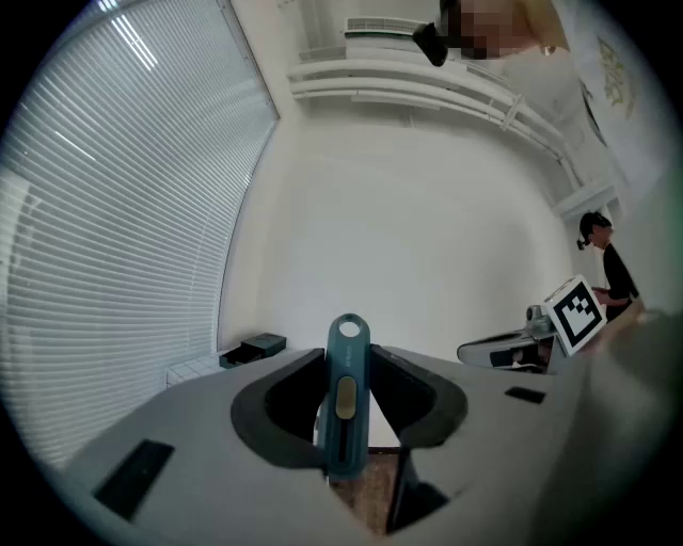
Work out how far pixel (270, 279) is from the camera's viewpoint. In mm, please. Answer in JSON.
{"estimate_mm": 915}
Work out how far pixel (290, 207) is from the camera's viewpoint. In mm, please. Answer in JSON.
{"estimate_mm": 975}
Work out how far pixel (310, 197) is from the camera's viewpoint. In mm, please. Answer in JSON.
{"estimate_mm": 971}
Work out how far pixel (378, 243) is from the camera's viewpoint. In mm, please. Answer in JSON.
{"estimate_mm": 882}
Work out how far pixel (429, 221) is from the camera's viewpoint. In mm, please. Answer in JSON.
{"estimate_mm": 868}
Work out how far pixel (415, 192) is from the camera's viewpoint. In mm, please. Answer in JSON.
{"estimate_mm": 905}
